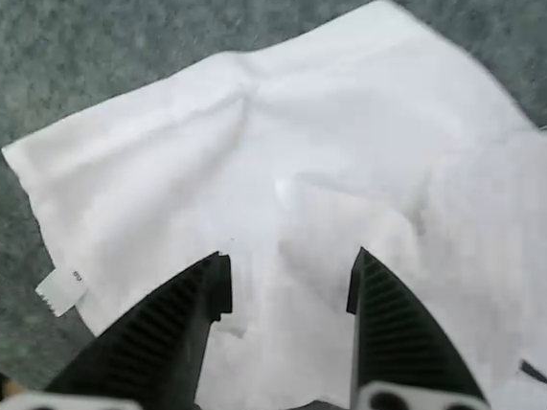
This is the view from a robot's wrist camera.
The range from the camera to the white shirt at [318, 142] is 166 mm.
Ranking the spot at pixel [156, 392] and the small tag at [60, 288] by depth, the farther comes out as the small tag at [60, 288].
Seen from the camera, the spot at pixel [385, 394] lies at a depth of 79 mm.
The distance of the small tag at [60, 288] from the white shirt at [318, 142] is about 127 mm.
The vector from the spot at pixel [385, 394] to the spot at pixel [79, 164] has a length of 142 mm.
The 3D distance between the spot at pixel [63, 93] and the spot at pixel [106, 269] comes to 74 mm.
